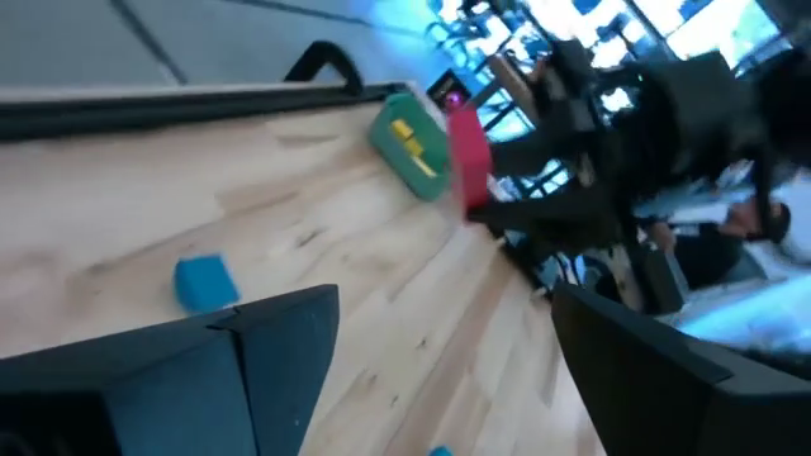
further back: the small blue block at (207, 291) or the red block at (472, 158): small blue block
